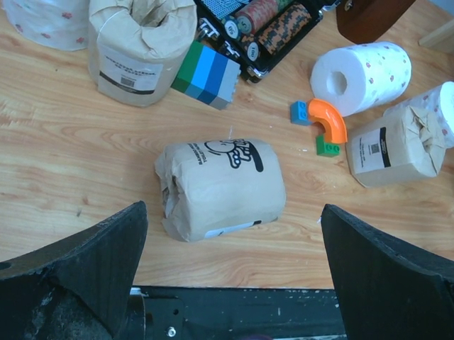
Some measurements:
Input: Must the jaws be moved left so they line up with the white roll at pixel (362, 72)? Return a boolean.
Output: false
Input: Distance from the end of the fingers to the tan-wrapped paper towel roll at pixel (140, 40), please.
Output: I estimate 21.4cm.
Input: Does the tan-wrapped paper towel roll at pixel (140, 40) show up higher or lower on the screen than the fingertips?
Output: The tan-wrapped paper towel roll at pixel (140, 40) is higher in the picture.
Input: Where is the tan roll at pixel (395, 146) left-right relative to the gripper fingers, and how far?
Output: My estimate is 23.2cm to the right.
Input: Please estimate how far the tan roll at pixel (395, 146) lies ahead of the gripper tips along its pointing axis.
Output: About 23.0cm.
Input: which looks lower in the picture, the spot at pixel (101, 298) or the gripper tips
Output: In the picture, the spot at pixel (101, 298) appears lower than the gripper tips.
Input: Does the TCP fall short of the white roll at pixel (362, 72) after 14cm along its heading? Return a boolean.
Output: true
